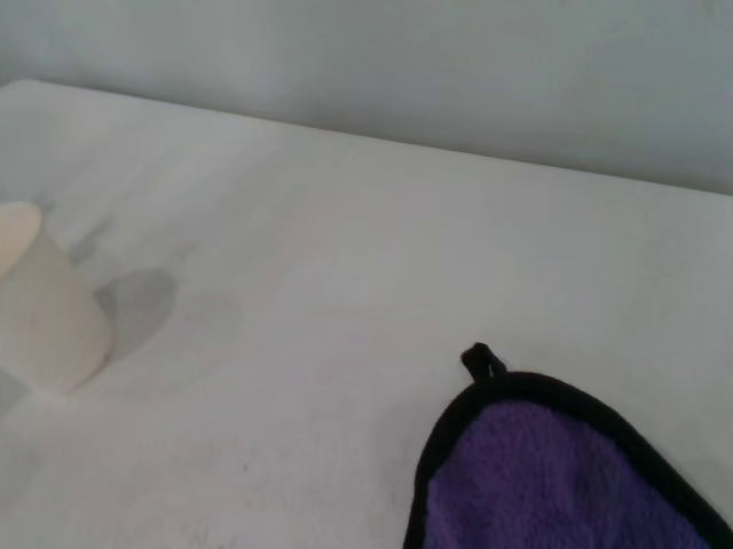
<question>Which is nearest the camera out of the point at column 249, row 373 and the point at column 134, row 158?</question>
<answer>the point at column 249, row 373</answer>
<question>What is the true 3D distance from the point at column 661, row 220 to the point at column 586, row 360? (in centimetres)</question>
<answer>8.7 centimeters</answer>
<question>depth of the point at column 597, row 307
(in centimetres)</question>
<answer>30.6 centimeters</answer>
